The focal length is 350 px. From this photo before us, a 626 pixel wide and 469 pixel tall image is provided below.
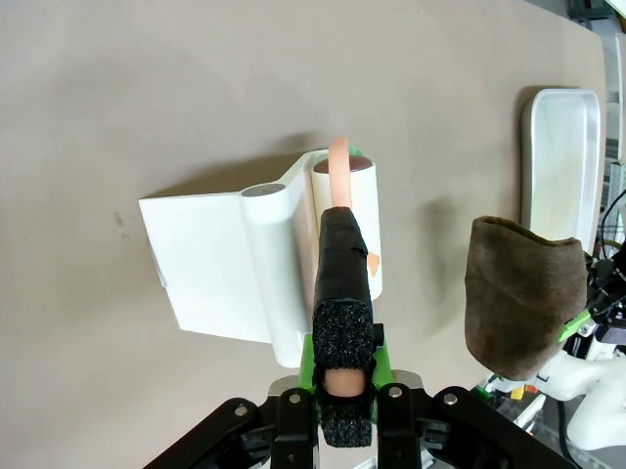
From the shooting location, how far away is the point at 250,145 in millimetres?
241

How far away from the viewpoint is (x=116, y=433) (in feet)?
0.82

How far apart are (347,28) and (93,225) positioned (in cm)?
23.7

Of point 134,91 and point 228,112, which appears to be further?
point 228,112

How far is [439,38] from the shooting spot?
29.0cm

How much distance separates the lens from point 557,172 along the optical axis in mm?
467

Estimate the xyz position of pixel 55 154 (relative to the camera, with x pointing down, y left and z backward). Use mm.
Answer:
(-54, 162, -178)

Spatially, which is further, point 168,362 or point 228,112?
point 168,362

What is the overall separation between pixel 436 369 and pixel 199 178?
39.5cm

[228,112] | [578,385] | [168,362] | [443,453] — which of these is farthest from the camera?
[578,385]

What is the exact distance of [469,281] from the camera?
32.2 cm

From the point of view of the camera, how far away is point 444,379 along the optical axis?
468 millimetres

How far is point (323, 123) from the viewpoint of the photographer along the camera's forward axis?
262mm

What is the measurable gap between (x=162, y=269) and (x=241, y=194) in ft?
0.33

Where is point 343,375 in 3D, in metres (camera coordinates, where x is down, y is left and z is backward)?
(0.043, -0.010, -0.106)

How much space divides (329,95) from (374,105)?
4.4 centimetres

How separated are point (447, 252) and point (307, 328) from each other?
24.0 cm

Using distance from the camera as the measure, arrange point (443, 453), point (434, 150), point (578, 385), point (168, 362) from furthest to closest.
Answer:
point (578, 385), point (434, 150), point (168, 362), point (443, 453)

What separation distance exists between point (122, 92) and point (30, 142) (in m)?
0.07

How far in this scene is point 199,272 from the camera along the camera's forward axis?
0.715ft

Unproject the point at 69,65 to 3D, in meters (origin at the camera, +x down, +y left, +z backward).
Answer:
(-0.108, 0.151, -0.165)

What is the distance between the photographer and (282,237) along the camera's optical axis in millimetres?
171

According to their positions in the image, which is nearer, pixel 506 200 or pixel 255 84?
pixel 255 84
